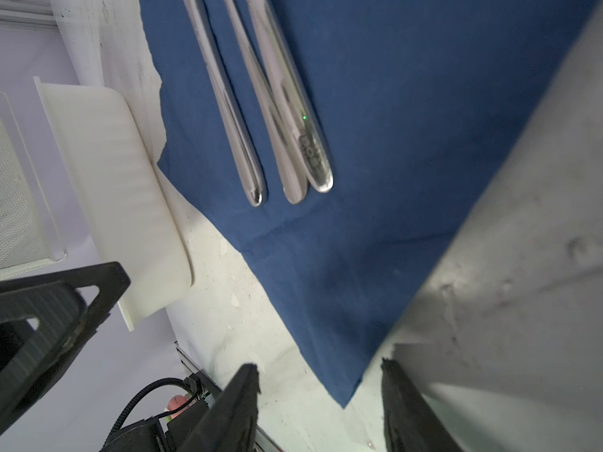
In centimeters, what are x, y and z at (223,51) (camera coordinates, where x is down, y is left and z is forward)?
(-7.0, 3.3, 11.5)

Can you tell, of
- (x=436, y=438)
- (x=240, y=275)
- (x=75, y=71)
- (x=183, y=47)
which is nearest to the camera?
(x=436, y=438)

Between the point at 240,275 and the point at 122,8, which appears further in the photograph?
the point at 122,8

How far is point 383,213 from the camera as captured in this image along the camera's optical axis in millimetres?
74

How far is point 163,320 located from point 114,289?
0.572m

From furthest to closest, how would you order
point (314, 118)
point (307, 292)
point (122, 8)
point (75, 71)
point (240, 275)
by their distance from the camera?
point (75, 71)
point (122, 8)
point (240, 275)
point (307, 292)
point (314, 118)

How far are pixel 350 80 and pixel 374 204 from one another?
32mm

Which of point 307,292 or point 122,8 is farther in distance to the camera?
point 122,8

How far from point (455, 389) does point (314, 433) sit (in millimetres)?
124

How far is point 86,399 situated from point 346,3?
2.537ft

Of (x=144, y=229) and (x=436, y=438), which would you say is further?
(x=144, y=229)

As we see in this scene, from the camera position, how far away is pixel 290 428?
199 mm

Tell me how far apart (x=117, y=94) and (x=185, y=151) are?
177 millimetres

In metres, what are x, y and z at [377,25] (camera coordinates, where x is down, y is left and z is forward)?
(-0.043, -0.017, 0.059)

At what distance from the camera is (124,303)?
25.2 cm

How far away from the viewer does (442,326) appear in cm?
7.5

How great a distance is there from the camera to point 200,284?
0.287m

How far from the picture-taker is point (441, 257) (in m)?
0.064

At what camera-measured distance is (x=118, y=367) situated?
608 millimetres

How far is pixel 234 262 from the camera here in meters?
0.189

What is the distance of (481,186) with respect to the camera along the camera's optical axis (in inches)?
2.09

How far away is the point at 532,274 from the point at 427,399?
0.055 metres

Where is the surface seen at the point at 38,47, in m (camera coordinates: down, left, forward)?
(-0.355, 0.555, 0.596)
